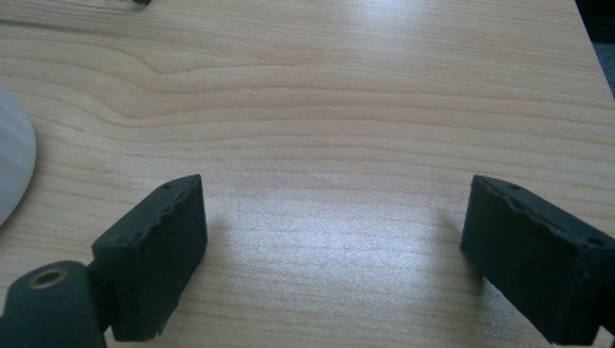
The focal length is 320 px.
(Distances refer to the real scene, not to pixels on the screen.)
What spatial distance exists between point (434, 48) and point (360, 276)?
0.111m

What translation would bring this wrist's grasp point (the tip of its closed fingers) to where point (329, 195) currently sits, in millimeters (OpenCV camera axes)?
(-1, 1, -1)

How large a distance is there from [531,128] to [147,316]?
5.73 inches

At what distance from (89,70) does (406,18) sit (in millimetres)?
151

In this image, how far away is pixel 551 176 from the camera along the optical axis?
0.380ft

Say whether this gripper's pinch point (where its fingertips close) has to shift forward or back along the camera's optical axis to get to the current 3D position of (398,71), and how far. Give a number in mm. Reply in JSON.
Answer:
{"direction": "forward", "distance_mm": 27}

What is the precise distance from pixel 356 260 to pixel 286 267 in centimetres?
2.2

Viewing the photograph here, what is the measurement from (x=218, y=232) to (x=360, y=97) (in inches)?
3.08

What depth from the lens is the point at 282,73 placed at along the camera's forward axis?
13.9 cm

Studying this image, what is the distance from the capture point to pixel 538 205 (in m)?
0.070

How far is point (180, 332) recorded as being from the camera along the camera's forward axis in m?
0.091

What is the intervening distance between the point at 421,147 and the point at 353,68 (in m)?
0.047

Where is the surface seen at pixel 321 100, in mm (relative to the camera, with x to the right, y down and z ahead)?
(6, -30, 132)

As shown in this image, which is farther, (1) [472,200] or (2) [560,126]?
(2) [560,126]

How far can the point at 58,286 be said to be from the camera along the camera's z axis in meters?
0.053

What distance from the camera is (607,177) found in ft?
0.380

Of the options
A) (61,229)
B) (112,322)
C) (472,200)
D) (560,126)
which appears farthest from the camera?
(560,126)

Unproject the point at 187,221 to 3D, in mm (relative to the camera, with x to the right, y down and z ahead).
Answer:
(-29, 12, 78)

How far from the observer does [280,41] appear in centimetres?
14.9

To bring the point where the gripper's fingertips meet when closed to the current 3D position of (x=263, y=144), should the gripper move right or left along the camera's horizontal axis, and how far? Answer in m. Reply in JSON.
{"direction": "left", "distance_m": 0.026}

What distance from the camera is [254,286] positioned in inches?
3.81

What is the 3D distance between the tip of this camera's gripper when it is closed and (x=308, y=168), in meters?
0.012

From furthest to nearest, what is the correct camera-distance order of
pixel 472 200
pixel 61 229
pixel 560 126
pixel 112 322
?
pixel 560 126 → pixel 61 229 → pixel 472 200 → pixel 112 322

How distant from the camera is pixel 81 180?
113mm

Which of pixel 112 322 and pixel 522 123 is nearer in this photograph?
pixel 112 322

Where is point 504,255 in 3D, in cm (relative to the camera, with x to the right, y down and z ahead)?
(4.7, 2.0, 7.4)

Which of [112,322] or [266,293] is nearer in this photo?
[112,322]
